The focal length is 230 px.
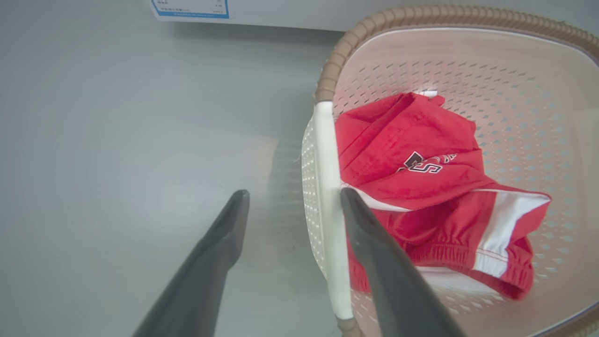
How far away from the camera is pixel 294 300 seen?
0.867 feet

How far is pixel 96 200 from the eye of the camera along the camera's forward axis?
228 mm

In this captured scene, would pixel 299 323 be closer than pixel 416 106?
No

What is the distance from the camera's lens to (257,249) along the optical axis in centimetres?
25.8

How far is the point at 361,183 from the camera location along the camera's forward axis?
0.233m

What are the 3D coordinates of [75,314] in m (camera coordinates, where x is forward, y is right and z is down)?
(0.221, -0.231, 0.139)

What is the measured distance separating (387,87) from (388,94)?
0.58 inches

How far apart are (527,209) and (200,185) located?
30.0 cm

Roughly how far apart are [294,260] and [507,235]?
0.653 ft

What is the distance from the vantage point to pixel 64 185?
223 millimetres

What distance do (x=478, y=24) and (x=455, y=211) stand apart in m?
0.141

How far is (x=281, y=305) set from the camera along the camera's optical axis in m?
0.262

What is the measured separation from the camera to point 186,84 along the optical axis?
0.813 ft

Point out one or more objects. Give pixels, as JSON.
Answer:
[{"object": "blue-edged label", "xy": [190, 8]}]

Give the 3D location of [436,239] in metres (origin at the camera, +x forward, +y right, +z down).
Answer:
(0.200, 0.121, 0.053)

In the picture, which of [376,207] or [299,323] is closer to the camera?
[376,207]

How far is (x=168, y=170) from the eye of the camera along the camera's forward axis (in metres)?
0.242
